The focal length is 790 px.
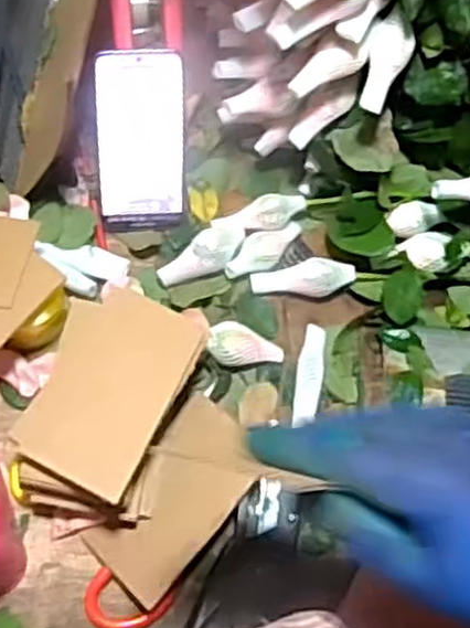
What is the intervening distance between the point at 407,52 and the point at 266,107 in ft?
0.40

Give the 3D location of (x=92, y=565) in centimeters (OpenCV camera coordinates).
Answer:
(-10.6, 18.0, 61.0)

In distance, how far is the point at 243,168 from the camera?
2.329 ft

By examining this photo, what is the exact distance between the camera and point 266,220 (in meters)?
0.68

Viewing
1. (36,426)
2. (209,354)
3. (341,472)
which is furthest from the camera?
(209,354)

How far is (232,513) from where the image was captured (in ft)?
2.04

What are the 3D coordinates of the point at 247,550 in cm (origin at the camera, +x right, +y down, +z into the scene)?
(0.7, 16.9, 62.2)

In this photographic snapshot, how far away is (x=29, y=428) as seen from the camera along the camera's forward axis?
0.57 meters

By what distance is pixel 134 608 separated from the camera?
0.61m

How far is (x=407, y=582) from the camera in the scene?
0.39 m

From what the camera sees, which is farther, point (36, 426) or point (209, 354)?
point (209, 354)

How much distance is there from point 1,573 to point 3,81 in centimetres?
37.8

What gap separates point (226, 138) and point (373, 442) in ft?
1.29

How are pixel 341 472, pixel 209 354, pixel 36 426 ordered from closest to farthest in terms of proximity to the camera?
pixel 341 472 < pixel 36 426 < pixel 209 354

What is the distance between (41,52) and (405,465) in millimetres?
531

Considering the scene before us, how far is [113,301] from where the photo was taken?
622mm

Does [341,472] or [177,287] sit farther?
[177,287]

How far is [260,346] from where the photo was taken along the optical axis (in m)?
0.66

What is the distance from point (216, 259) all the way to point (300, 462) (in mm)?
299

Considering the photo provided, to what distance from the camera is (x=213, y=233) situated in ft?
2.19

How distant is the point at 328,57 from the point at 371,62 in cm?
3.6

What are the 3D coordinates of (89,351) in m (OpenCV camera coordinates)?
(-0.111, 0.027, 0.605)

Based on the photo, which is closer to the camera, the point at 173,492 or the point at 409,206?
the point at 173,492
